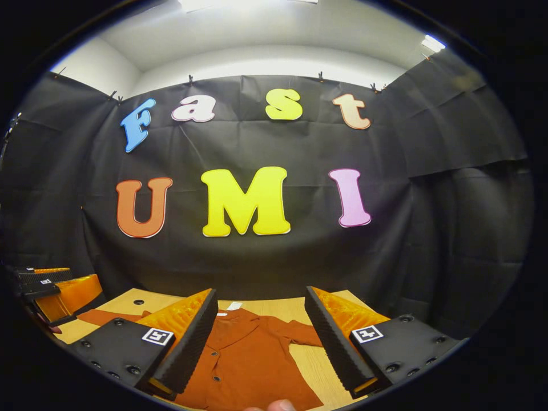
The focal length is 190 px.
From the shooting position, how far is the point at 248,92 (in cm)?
86.6

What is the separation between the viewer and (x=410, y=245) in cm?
83.9

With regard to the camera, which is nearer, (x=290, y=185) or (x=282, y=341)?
(x=282, y=341)

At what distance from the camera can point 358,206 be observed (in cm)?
84.0

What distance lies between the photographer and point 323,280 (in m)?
0.788

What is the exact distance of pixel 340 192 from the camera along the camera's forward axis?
2.762 ft

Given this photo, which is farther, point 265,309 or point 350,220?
point 350,220

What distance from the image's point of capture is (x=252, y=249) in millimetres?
750

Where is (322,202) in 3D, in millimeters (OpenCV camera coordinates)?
(221, -14, 822)

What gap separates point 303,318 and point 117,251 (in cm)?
93.0

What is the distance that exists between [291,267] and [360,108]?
116.1cm

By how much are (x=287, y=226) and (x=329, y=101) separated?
909mm

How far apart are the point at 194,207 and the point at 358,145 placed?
92.5cm

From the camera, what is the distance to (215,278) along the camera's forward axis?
72.5 centimetres

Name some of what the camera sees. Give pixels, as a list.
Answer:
- pale wall strip (265, 63)

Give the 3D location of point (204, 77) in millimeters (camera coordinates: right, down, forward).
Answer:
(-423, -946, 850)

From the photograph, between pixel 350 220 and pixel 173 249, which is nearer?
pixel 173 249

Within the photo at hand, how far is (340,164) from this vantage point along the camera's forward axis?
87.5 cm
